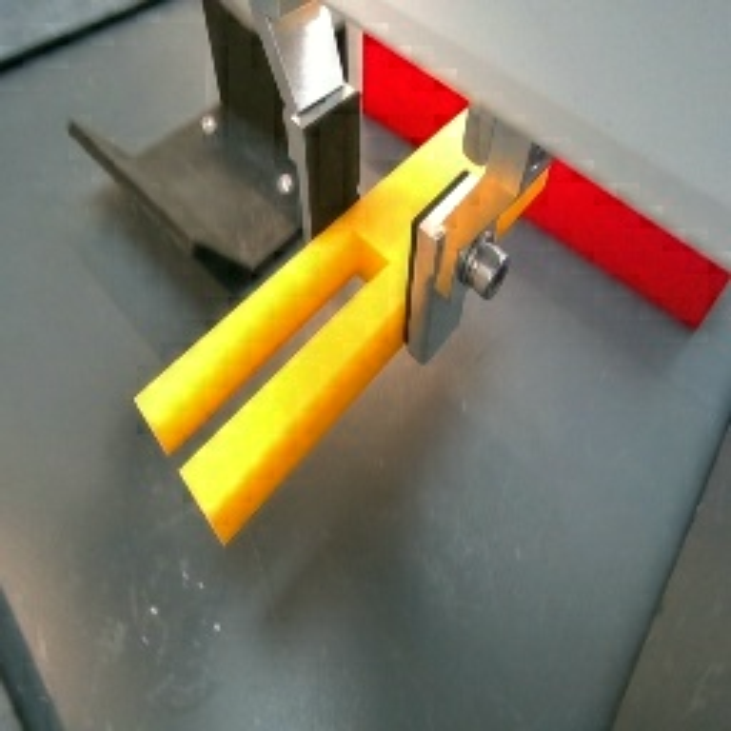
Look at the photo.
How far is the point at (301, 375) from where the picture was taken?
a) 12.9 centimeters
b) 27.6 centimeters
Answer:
a
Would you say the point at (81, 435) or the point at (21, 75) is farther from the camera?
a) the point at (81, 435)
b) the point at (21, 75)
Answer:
b
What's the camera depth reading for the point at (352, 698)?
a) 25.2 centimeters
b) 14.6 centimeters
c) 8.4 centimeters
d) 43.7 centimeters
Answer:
b
